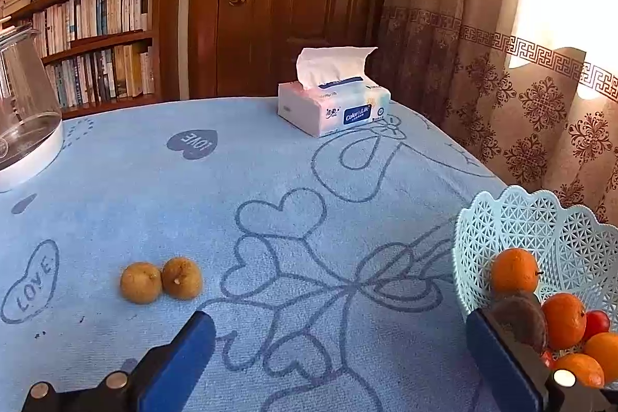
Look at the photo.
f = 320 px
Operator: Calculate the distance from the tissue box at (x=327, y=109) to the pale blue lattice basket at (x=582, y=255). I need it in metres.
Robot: 0.312 metres
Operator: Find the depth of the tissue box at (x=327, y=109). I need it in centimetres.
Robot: 35.3 centimetres
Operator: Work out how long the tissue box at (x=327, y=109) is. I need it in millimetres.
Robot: 150 millimetres
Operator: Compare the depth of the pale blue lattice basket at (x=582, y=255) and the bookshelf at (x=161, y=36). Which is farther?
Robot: The bookshelf
